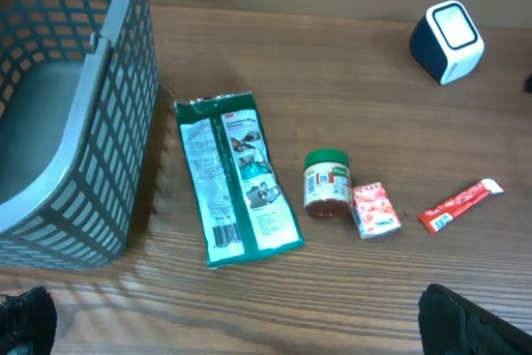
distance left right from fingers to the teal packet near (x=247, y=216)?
0.4 cm to the right
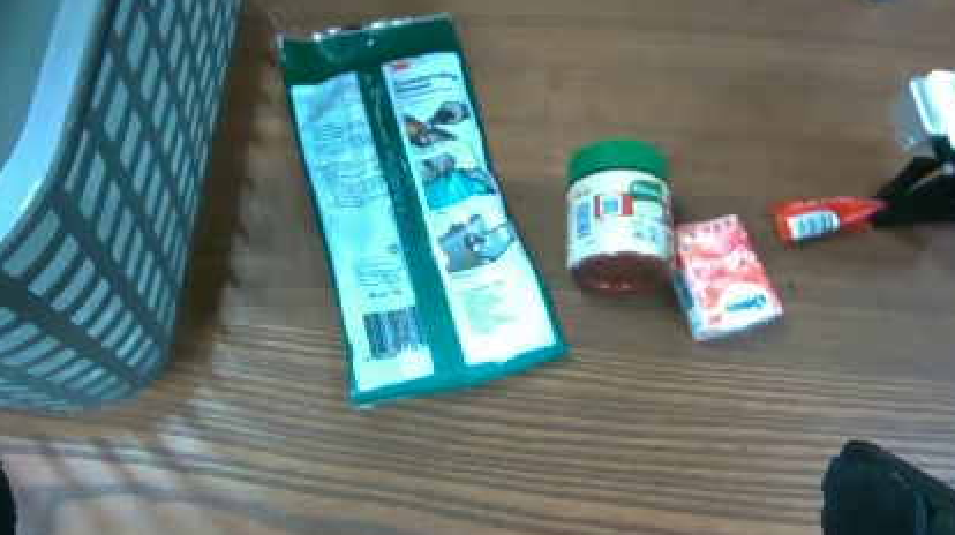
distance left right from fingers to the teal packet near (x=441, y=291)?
0.4 cm to the right
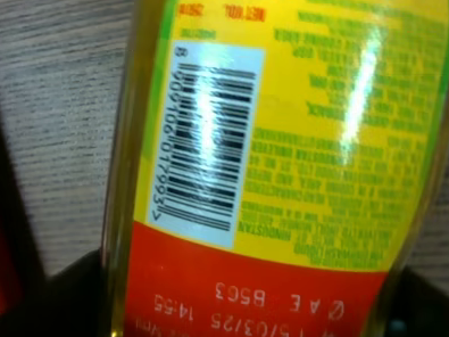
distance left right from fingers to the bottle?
1.1 cm to the right
